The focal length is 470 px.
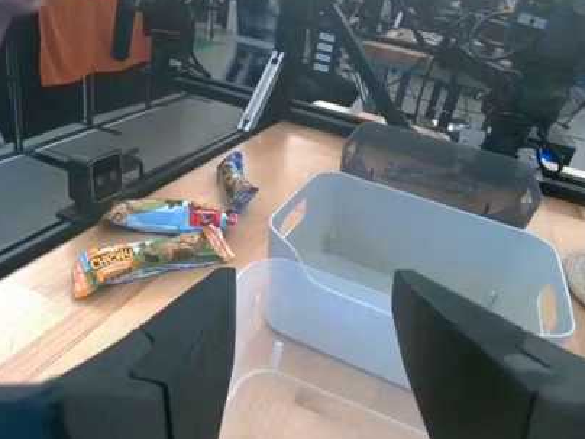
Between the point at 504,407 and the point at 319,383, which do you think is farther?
the point at 319,383

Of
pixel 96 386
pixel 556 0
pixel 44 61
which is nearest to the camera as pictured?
pixel 96 386

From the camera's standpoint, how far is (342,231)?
1.413ft

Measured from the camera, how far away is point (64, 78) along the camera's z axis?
89.41 inches

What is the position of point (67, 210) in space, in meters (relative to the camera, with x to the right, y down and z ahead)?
(-0.207, -0.008, 0.420)

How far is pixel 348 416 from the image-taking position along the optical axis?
0.947 feet

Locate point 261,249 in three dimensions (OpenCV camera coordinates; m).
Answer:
(-0.029, 0.028, 0.434)

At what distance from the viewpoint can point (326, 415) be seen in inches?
11.28

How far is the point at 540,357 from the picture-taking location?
6.7cm

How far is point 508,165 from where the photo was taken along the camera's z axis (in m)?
0.547

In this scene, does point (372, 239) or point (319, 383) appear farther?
point (372, 239)

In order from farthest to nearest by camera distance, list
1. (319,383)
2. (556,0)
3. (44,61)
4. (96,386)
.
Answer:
(44,61)
(556,0)
(319,383)
(96,386)

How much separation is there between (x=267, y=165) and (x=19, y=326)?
0.375 m

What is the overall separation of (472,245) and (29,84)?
231.4cm

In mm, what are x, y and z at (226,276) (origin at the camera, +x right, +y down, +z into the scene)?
(-14, 12, 98)

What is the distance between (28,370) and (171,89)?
2.175ft

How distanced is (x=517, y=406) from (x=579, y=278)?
0.488 metres

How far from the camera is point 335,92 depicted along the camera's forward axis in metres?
0.775

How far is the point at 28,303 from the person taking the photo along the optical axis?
1.043 feet

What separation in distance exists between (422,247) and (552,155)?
420 mm

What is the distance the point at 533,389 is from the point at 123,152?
0.444m

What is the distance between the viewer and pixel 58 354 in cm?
28.5

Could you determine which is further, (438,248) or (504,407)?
(438,248)
